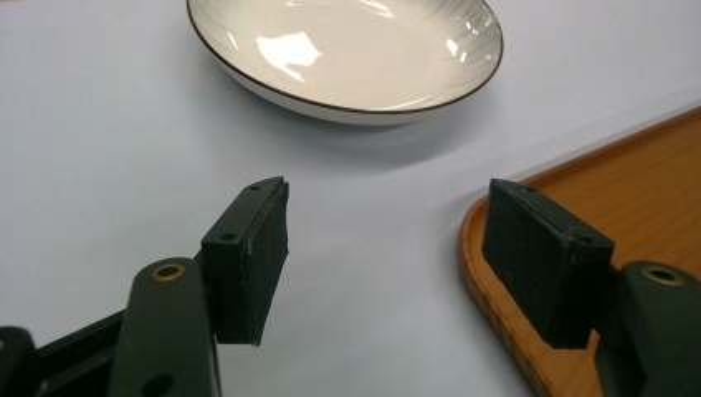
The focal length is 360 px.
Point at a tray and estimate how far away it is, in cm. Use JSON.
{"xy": [627, 186], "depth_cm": 20.3}
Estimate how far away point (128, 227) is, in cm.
15.0
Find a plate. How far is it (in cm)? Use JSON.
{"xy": [354, 62], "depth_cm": 22.8}
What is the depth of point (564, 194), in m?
0.19
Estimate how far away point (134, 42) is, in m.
0.21
